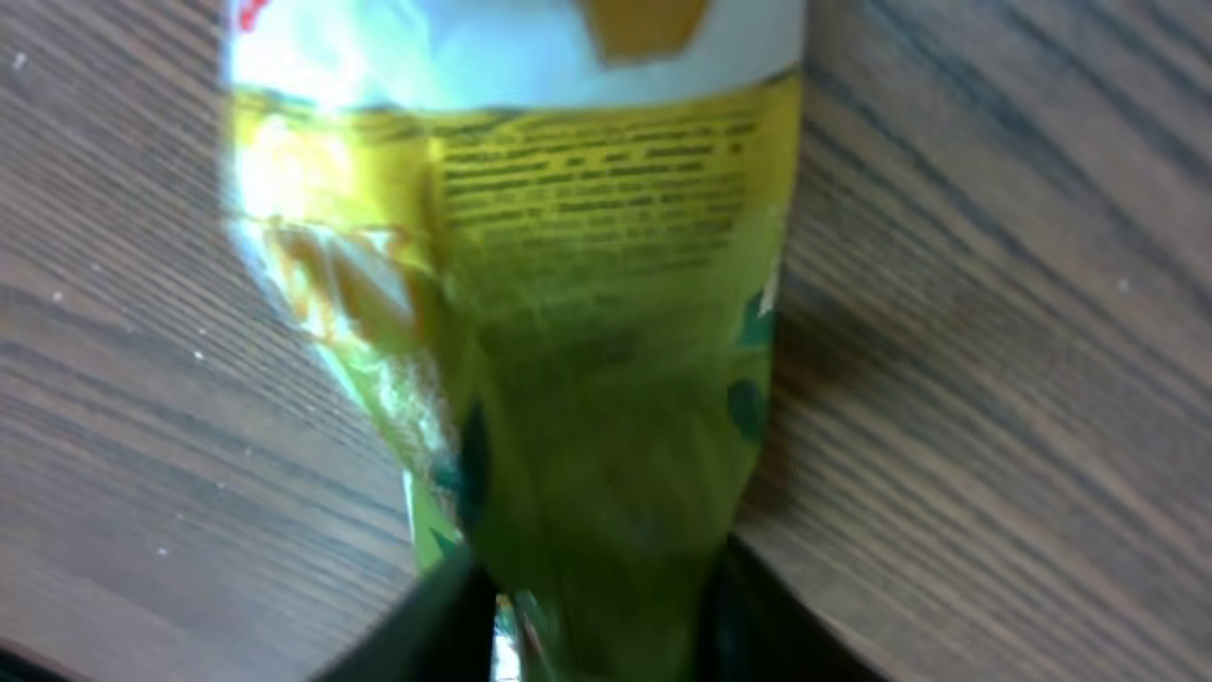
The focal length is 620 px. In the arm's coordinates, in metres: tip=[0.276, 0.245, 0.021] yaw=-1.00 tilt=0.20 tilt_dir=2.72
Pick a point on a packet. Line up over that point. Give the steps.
Packet: at (512, 173)
Spot straight below the gripper: (599, 564)
Error right in the image ≈ -0.010 m
Error up in the image ≈ 0.059 m
Image right, in the arm's axes = (cos(yaw), sin(yaw)) = (cos(-1.00), sin(-1.00)) = (0.540, -0.841)
Image up, in the arm's axes = (-sin(yaw), cos(yaw)) = (0.841, 0.540)
Move = error right * image right + error up * image up = -0.010 * (0.540, -0.841) + 0.059 * (0.841, 0.540) = (0.044, 0.040) m
Target = tip + move = (0.276, 0.245) + (0.044, 0.040) = (0.320, 0.285) m
Length of the move = sqrt(0.044^2 + 0.040^2) = 0.059 m
Lined up already (within 0.02 m)? 0.059 >= 0.02, so no
